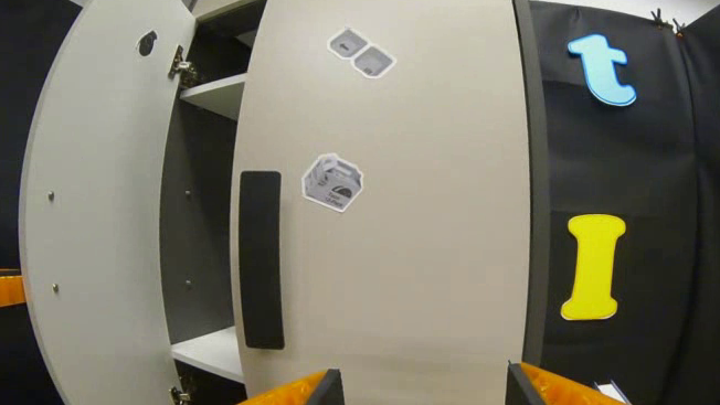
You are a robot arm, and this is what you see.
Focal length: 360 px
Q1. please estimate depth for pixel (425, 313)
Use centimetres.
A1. approximately 29.8 centimetres

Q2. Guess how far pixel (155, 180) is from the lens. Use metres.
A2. approximately 0.456 metres

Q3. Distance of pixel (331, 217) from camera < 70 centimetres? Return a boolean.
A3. true

